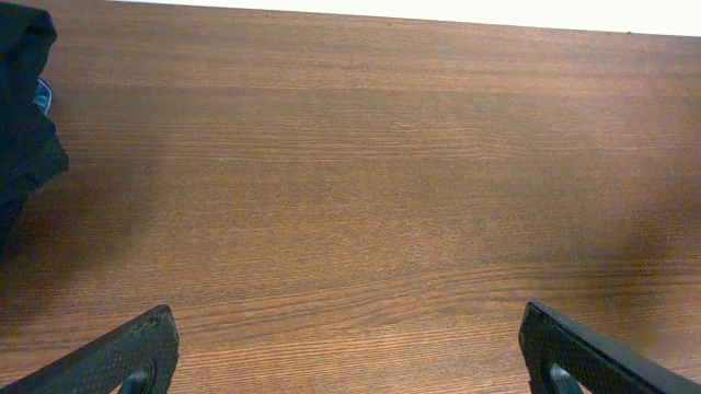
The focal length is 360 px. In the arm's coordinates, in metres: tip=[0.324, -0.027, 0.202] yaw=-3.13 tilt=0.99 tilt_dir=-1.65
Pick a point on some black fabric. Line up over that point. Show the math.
Black fabric: at (33, 154)
Going straight down, the gripper lands at: (311, 375)
Gap right in the image ≈ -0.214 m
Gap up in the image ≈ 0.133 m
Image right, in the arm's axes = (cos(yaw), sin(yaw)) = (cos(-3.13), sin(-3.13)) = (-1.000, -0.012)
Image up, in the arm's axes = (-sin(yaw), cos(yaw)) = (0.012, -1.000)
Move = gap right × image right + gap up × image up = -0.214 × (-1.000, -0.012) + 0.133 × (0.012, -1.000) = (0.216, -0.130) m
Goal = tip + move = (0.324, -0.027) + (0.216, -0.130) = (0.540, -0.157) m
Length of the move = √(0.216² + (-0.130)²) = 0.252 m
Lined up before moving (within 0.02 m)? 0.252 ≥ 0.02, so no
